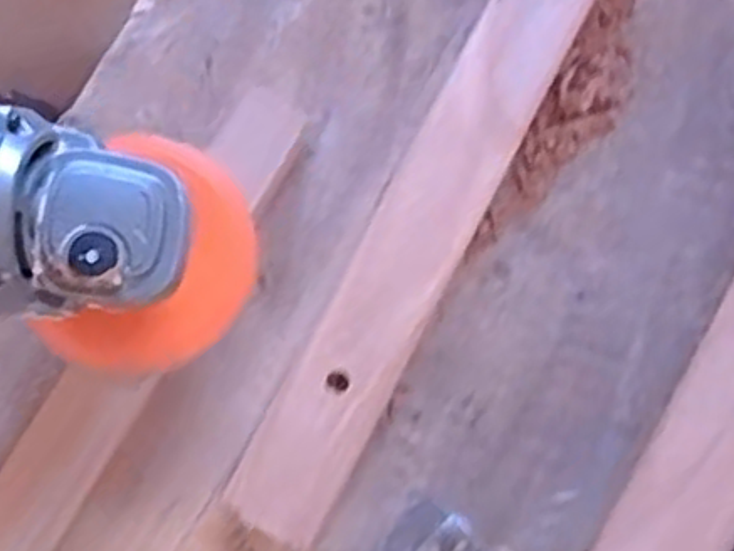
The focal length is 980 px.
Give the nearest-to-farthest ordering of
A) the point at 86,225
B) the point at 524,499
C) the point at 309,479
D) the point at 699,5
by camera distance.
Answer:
the point at 86,225 < the point at 309,479 < the point at 524,499 < the point at 699,5

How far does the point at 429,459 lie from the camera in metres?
0.43

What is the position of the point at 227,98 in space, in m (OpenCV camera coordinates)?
(-0.065, -0.082, 0.448)

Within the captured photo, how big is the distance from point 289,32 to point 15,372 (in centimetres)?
19.8

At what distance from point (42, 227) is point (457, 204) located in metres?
0.18

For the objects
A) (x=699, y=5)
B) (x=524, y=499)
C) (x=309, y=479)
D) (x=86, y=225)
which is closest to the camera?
(x=86, y=225)

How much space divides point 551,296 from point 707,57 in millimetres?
141

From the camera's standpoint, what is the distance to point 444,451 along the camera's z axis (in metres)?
0.43

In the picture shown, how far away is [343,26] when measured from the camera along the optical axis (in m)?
0.45

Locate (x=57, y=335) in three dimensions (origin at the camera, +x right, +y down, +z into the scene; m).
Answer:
(-0.121, 0.023, 0.377)

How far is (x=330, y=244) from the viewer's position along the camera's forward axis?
17.33 inches

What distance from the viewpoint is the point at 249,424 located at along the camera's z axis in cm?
42.7

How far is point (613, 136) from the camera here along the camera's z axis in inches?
18.23

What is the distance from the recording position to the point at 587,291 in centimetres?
45.0

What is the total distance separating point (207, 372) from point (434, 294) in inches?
4.17

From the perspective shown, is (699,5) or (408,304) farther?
(699,5)

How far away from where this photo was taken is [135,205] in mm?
327

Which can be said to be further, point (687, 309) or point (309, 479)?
point (687, 309)

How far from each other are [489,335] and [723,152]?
14.3 centimetres

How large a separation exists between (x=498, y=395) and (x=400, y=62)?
0.519 feet

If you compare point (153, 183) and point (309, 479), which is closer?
point (153, 183)

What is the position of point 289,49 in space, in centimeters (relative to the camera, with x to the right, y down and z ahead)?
(-3.6, -10.6, 45.2)

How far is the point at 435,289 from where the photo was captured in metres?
0.41
